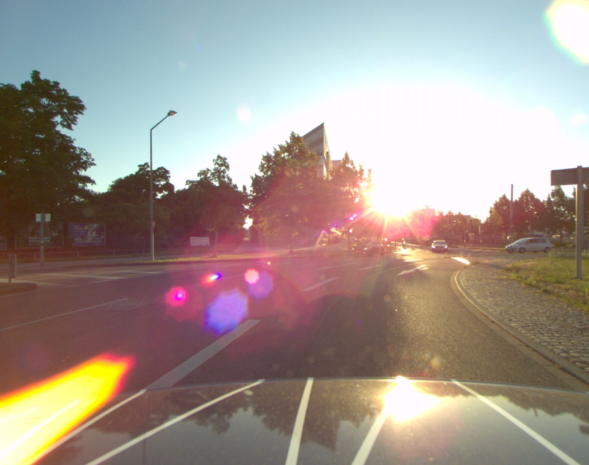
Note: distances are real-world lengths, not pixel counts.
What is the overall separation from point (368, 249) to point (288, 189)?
9.67m

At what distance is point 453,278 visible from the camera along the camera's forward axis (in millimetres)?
10461

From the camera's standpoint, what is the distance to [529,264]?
1230cm

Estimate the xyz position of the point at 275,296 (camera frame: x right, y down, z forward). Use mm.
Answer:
(-507, 1835, 7935)

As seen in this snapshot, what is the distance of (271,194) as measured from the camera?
2711 cm

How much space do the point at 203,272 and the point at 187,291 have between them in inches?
218

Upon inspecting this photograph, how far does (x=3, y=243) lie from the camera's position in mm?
24644

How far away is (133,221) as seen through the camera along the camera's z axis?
36252mm

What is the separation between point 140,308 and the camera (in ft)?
23.3

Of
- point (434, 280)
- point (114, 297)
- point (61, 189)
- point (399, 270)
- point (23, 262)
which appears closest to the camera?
point (114, 297)

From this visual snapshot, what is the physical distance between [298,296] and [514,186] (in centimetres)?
3996

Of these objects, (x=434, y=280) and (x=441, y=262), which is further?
(x=441, y=262)

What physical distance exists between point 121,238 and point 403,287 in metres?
33.7

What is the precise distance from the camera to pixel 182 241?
4929 centimetres

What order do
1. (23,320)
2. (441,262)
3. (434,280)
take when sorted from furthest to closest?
(441,262), (434,280), (23,320)

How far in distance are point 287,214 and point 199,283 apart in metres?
16.0

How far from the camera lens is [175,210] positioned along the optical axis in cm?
4899

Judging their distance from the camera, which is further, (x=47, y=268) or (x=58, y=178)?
(x=58, y=178)

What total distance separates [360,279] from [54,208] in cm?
2973

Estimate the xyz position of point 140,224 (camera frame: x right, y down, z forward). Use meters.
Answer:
(-18.01, -0.87, 34.13)

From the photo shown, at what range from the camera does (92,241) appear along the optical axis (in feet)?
104

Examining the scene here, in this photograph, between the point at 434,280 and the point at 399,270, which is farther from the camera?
the point at 399,270

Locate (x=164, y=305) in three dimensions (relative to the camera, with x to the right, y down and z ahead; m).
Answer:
(-3.32, 1.87, 7.37)
